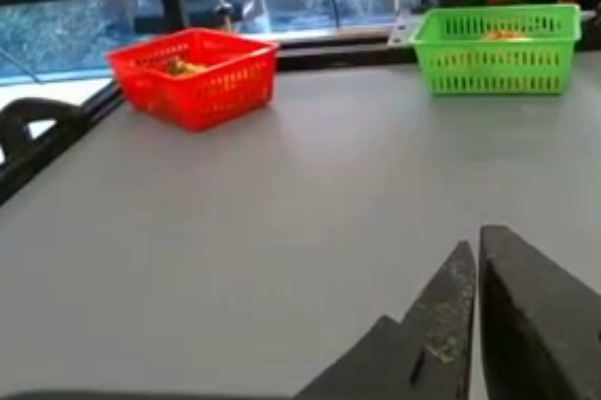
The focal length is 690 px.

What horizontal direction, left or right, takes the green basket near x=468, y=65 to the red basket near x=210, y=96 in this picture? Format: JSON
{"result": "left"}

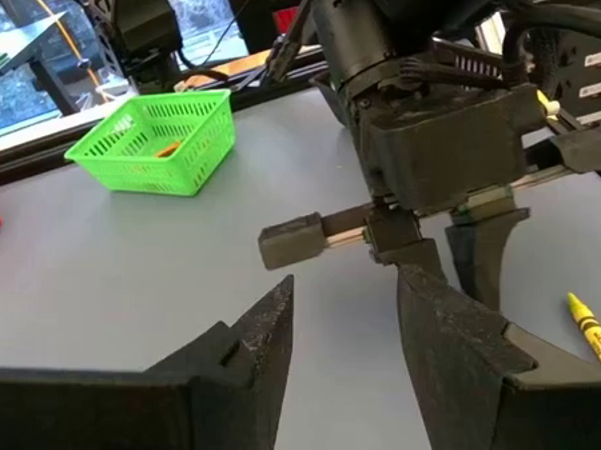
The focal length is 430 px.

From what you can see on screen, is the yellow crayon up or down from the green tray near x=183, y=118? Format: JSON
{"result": "down"}

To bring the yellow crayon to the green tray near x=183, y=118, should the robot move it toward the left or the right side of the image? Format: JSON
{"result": "left"}

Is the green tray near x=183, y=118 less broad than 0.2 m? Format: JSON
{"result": true}

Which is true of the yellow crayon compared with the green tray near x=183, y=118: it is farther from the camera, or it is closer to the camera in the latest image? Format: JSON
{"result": "closer"}

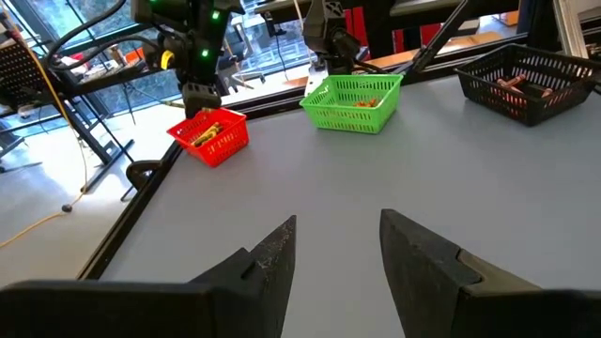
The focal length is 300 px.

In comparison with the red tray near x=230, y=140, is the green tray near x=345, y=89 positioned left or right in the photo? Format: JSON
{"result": "right"}

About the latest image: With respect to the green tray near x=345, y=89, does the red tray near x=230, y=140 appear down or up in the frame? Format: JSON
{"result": "down"}

